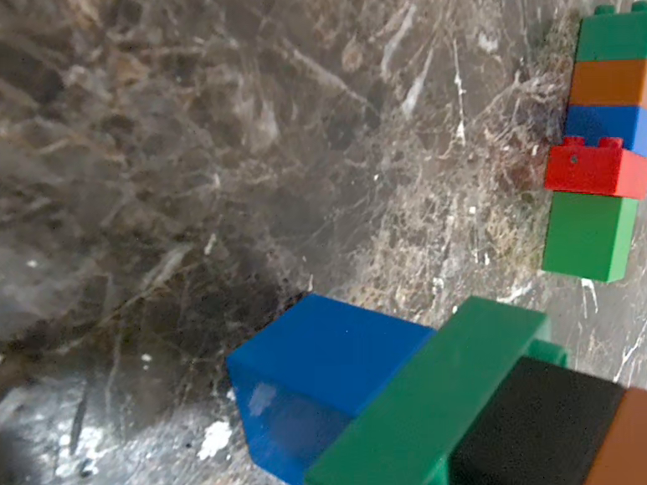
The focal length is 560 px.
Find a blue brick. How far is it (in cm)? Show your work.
Location: (327, 355)
Edge pixels: (248, 444), (361, 308)
Apparent size = sqrt((361 - 248)**2 + (444 - 308)**2) = 177 px
Physical size ~ 4.2 cm
Distance from the camera = focal length * physical size / apparent size = 560 * 4.2 / 177 = 13.3 cm
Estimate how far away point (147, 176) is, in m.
0.108
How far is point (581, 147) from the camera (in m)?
0.261
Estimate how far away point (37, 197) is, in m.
0.094
